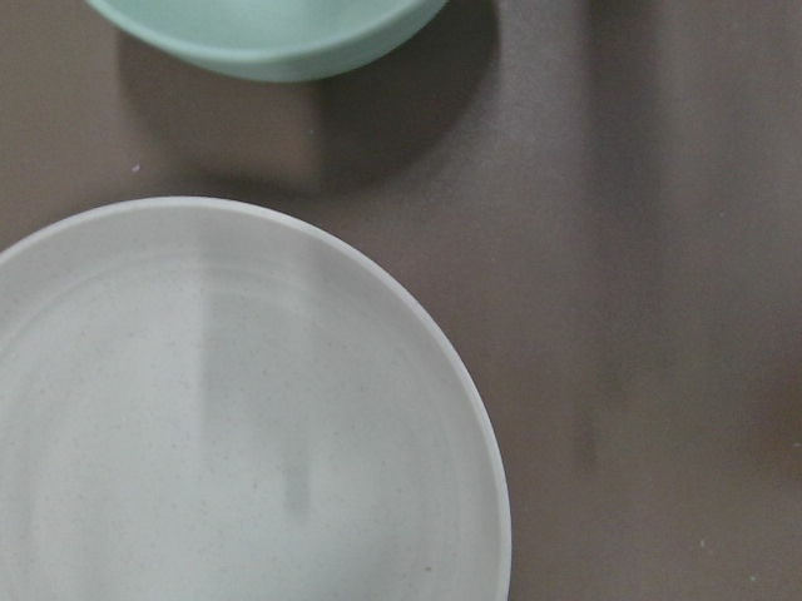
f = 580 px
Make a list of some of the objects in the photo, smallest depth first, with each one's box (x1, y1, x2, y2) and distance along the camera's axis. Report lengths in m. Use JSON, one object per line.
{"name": "mint green bowl", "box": [88, 0, 446, 81], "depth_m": 0.191}
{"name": "white speckled plate", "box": [0, 198, 510, 601], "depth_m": 0.196}

